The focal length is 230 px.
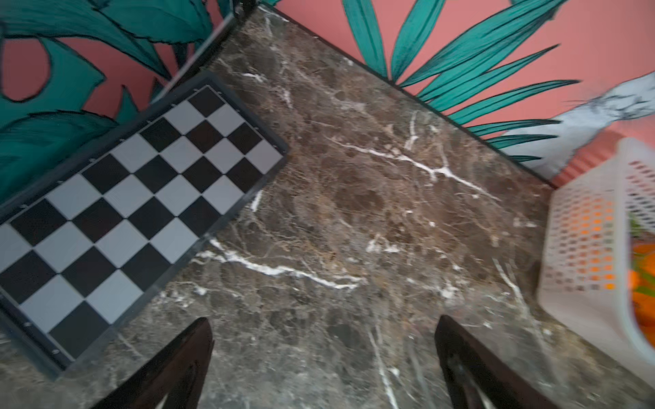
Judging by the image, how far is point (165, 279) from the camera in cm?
20.1

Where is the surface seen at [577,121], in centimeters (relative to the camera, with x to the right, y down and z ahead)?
(37.5, -10.5, 33.5)

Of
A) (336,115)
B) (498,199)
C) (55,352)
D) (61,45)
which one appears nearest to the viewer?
(55,352)

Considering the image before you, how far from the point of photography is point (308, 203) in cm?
28.0

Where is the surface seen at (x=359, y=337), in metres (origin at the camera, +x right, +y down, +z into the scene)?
(0.042, 0.143, 0.252)

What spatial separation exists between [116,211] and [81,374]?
12.9 cm

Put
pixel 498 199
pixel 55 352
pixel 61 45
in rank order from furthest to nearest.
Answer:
pixel 498 199 > pixel 61 45 > pixel 55 352

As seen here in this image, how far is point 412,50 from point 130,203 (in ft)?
1.297

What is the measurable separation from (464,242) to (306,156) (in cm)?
24.7

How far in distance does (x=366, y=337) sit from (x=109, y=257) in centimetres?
25.2

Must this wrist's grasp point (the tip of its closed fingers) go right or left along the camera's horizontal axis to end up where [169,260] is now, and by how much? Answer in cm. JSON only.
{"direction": "left", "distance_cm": 13.0}

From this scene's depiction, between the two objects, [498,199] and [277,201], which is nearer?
[277,201]

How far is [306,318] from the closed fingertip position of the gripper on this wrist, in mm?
165

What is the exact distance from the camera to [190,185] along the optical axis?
0.710ft

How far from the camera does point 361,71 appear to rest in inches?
14.07

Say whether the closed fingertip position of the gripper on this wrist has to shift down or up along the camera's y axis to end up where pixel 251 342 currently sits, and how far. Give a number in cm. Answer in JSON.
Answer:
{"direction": "down", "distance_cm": 8.2}

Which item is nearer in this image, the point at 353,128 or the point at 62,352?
the point at 62,352

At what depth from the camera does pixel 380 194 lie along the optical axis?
30.7cm

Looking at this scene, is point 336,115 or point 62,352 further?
point 336,115

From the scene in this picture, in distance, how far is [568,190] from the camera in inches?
13.94

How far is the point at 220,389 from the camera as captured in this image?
21.1 cm

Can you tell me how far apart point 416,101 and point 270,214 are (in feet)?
0.951

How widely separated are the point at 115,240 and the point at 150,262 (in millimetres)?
33

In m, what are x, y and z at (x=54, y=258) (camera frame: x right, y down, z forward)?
(-0.206, 0.044, 0.177)

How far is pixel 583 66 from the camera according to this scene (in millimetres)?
283

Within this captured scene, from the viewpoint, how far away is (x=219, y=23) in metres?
0.361

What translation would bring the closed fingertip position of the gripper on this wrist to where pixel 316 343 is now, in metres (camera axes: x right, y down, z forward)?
(-0.006, 0.092, 0.145)
